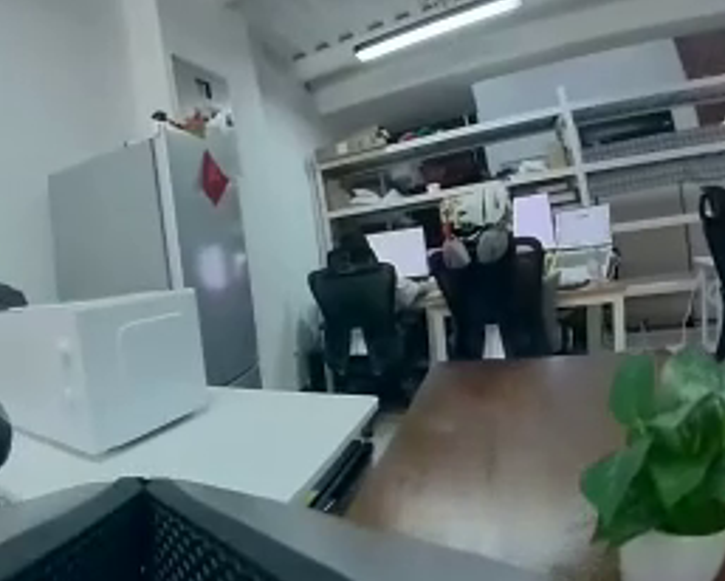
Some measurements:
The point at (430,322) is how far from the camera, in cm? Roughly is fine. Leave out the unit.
293
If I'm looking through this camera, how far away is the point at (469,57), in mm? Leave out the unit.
3714
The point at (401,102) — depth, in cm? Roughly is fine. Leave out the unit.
423
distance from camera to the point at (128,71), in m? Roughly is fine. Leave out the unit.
1.76
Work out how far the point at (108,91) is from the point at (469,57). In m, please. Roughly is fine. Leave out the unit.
3.14
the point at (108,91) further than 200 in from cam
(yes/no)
No.
